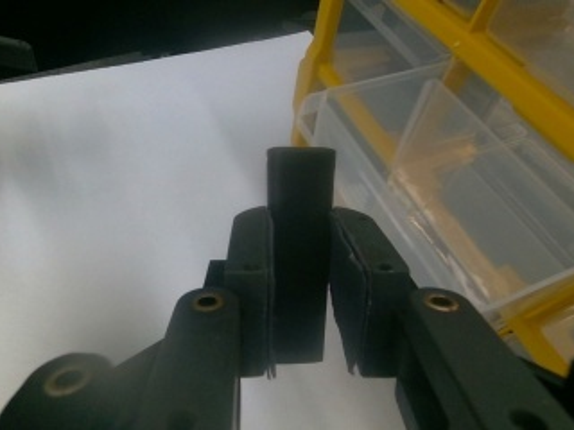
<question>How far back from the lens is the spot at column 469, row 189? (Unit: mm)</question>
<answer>214 millimetres</answer>
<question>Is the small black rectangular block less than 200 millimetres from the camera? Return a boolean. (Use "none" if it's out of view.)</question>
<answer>true</answer>
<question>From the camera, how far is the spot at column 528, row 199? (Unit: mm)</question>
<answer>186 millimetres</answer>
